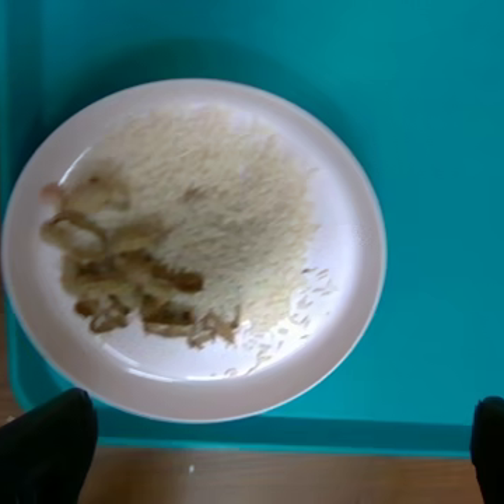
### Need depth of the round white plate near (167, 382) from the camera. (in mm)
Around 266 mm

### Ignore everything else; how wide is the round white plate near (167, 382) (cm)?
Around 18.3 cm

